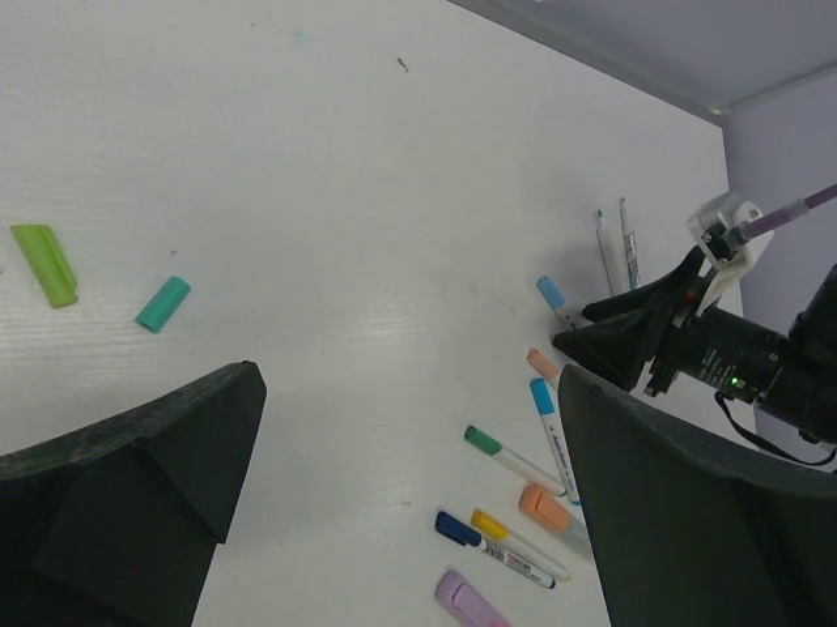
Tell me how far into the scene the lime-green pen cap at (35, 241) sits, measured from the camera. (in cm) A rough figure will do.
24 cm
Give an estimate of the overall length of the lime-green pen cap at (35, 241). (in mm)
41 mm
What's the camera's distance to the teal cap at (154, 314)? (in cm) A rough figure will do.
26 cm
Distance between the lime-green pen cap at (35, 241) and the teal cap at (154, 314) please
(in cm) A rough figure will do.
6 cm
